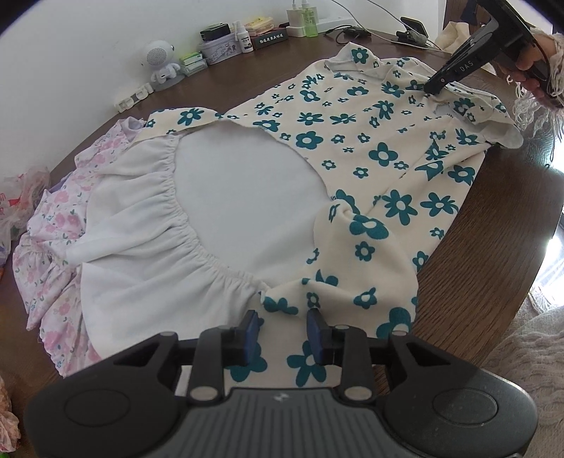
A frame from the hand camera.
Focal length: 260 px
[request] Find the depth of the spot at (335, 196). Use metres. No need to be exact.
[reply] Approx. 0.21 m.
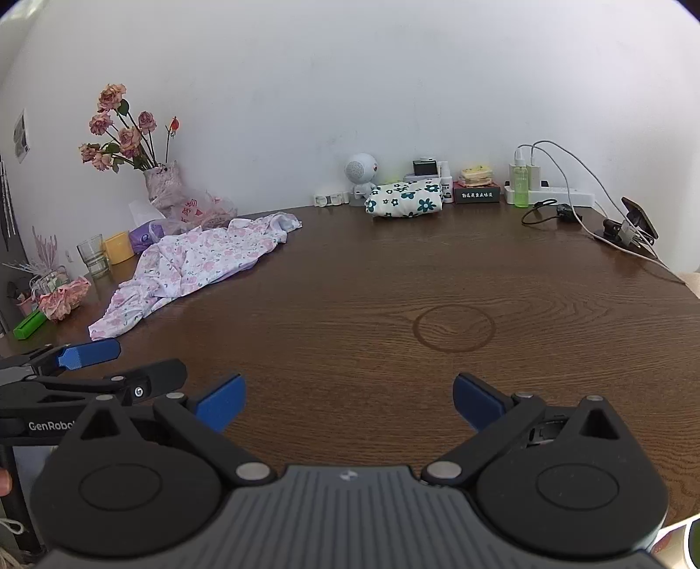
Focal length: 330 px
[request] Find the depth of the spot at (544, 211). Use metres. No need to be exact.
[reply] Approx. 0.57 m.
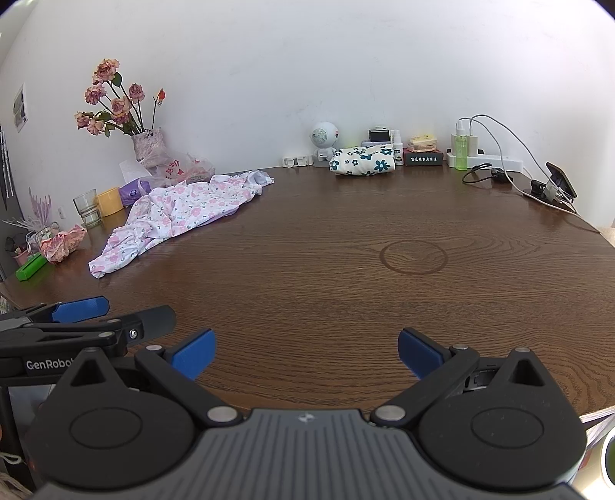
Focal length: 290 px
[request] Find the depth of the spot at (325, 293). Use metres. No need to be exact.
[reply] Approx. 0.27 m.
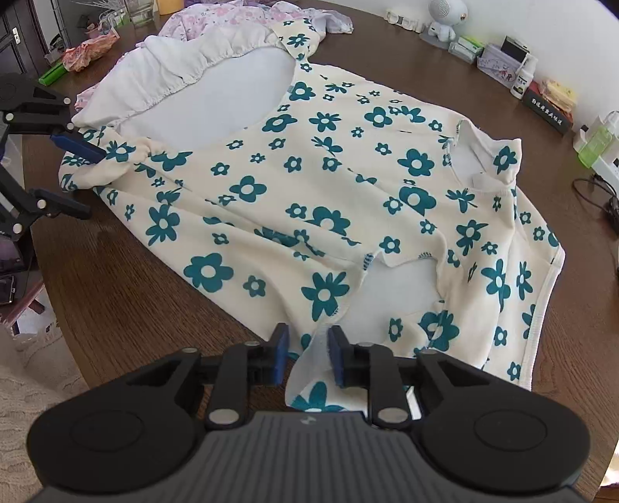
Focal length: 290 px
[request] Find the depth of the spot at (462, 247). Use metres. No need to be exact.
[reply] Approx. 0.20 m.
